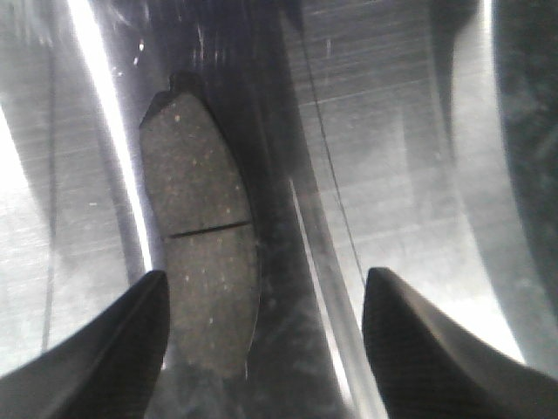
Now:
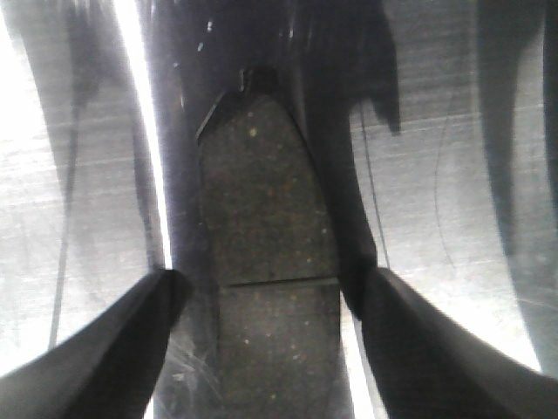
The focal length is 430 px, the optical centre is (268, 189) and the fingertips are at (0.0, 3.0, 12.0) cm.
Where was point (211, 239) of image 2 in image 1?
[153, 201]
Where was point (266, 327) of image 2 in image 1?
[201, 265]
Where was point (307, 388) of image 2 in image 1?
[236, 311]
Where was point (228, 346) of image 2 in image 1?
[174, 283]
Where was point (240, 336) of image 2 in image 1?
[182, 274]
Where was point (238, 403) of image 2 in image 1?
[184, 328]
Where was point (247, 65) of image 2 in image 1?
[172, 71]
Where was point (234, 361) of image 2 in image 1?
[179, 295]
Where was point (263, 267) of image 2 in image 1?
[195, 219]
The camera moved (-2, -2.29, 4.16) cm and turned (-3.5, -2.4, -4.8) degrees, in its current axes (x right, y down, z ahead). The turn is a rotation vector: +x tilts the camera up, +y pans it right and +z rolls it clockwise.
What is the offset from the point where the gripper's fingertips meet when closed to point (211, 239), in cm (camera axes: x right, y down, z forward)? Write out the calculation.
Match in image 1: (153, 201)
Lens distortion: small
Corrected for the turn = (153, 201) rotated by (3.5, 2.4, 4.8) degrees = (172, 166)
Parallax in y = 166 − 239 = -73 px
Pixels from centre = 166 − 189 = -23 px
Depth = (focal length × move down − pixels from centre × move ahead) ÷ parallax = (430 × (-2.29) − (-23) × 4.16) ÷ (-73) = (-984.7 − (-95.68)) ÷ (-73) = -889.02 ÷ (-73) = 12.2 cm
Right of the camera = (x − centre x) × depth ÷ focal length = (211 − 268) × 12.2 ÷ 430 = -1.6 cm
Down from the camera = (y − centre y) × depth ÷ focal length = (239 − 189) × 12.2 ÷ 430 = 1.4 cm
From the fingertips = (right, down, depth) − fingertips = (-1.6, 1.4, 12.2) − (0.0, 3.0, 12.0) = (-1.6, -1.6, 0.2) cm
If I closed now, would that point be between the fingertips? maybe
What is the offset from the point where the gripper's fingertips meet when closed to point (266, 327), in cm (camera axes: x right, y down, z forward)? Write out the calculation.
Match in image 1: (201, 265)
Lens distortion: small
Corrected for the turn = (201, 265) rotated by (3.5, 2.4, 4.8) degrees = (215, 233)
Parallax in y = 233 − 327 = -94 px
Pixels from centre = 233 − 189 = 44 px
Depth = (focal length × move down − pixels from centre × move ahead) ÷ parallax = (430 × (-2.29) − 44 × 4.16) ÷ (-94) = (-984.7 − 183.04) ÷ (-94) = -1167.74 ÷ (-94) = 12.4 cm
Right of the camera = (x − centre x) × depth ÷ focal length = (266 − 268) × 12.4 ÷ 430 = -0.1 cm
Down from the camera = (y − centre y) × depth ÷ focal length = (327 − 189) × 12.4 ÷ 430 = 4.0 cm
From the fingertips = (right, down, depth) − fingertips = (-0.1, 4.0, 12.4) − (0.0, 3.0, 12.0) = (-0.1, 1.0, 0.4) cm
If I closed now, would that point be between the fingertips? maybe
